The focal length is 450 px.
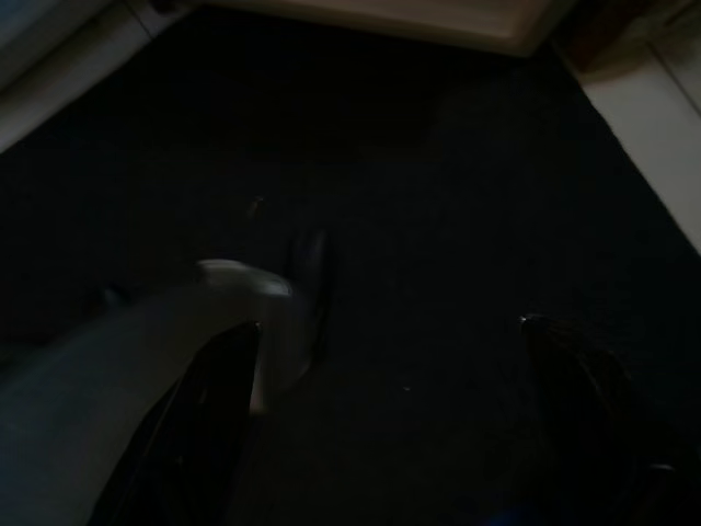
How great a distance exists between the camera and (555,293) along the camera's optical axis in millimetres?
576

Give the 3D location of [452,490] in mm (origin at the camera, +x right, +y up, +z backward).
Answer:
(140, -314, -591)

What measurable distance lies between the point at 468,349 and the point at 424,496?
21.4cm

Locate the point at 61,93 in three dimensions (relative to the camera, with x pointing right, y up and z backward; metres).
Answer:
(-0.393, 0.227, -0.587)

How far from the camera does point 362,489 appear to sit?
1.975ft

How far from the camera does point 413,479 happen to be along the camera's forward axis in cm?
59.3

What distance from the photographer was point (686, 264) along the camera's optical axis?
571mm

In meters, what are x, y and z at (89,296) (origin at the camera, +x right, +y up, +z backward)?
(-0.357, -0.050, -0.591)

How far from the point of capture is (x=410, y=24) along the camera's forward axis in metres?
0.49

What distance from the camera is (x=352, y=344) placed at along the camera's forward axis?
1.923ft

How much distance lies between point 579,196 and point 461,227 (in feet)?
0.53

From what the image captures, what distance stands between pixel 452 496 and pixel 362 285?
12.45 inches

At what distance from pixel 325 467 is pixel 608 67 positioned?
0.66 m

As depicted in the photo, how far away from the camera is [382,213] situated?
0.58 meters

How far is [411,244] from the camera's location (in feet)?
1.91

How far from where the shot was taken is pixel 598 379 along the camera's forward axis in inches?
3.01

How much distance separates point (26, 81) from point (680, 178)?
0.89 m

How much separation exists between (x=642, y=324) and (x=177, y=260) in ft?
2.06
